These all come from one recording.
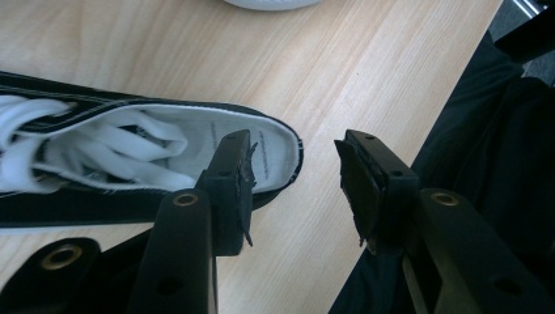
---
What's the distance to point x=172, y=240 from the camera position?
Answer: 0.061 m from the camera.
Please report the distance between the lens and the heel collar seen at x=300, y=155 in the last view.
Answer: I'd estimate 0.201 m.
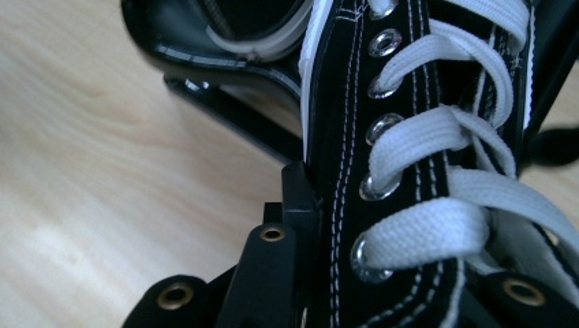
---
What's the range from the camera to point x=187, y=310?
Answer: It's 0.055 m away.
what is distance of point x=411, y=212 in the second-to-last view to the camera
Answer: It's roughly 0.077 m from the lens.
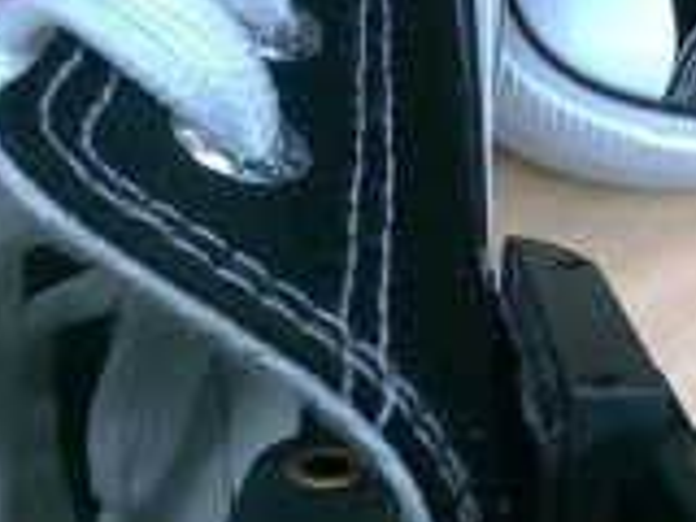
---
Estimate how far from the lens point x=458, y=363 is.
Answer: I'd say 0.089 m.
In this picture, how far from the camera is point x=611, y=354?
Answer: It's about 0.087 m away.
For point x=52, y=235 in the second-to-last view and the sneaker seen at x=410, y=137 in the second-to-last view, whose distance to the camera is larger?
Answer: Point x=52, y=235 in the second-to-last view is the farther one.
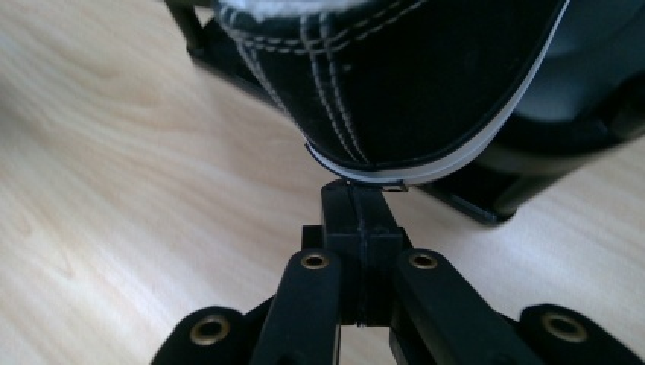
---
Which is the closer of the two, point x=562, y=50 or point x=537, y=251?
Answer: That would be point x=562, y=50.
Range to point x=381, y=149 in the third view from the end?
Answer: I'd say 0.070 m.
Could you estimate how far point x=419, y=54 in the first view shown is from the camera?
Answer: Roughly 0.226 m from the viewpoint.
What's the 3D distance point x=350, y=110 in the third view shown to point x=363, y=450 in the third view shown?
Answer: I'd say 0.035 m.
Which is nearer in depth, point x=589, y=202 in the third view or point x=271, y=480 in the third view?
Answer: Should be point x=271, y=480 in the third view.
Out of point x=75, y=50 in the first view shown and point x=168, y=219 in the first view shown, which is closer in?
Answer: Point x=168, y=219 in the first view shown, by the look of it.
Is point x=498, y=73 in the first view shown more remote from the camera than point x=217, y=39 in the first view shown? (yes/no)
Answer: Yes
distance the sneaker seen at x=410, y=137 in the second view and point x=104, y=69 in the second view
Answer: It's about 0.341 m.
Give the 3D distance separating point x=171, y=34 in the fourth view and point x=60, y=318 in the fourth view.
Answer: Estimated: 0.232 m.
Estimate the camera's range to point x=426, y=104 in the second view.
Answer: I'd say 0.072 m.
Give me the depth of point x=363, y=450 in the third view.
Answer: Its depth is about 0.077 m.
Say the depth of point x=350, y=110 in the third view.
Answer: Its depth is about 0.095 m.
